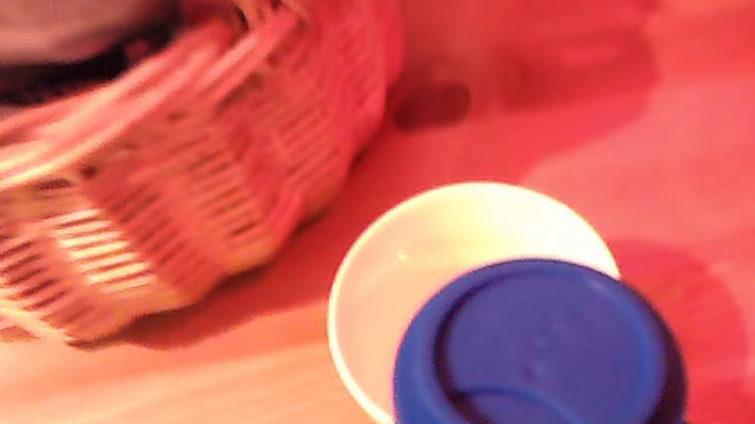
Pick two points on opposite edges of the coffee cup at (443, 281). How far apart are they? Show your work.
Actual span ~ 8.0 cm
Edge pixels: (331, 355), (564, 203)
Span in the image = sqrt((564 - 331)**2 + (355 - 203)**2) = 278 px
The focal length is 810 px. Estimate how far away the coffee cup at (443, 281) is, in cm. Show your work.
Distance = focal length * actual span / span in the image = 810 * 8.0 / 278 = 23.3 cm
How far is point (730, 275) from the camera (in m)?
0.317
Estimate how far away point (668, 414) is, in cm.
9.3
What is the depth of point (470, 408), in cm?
9.0
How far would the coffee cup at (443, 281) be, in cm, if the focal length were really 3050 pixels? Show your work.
Distance = focal length * actual span / span in the image = 3050 * 8.0 / 278 = 87.8 cm
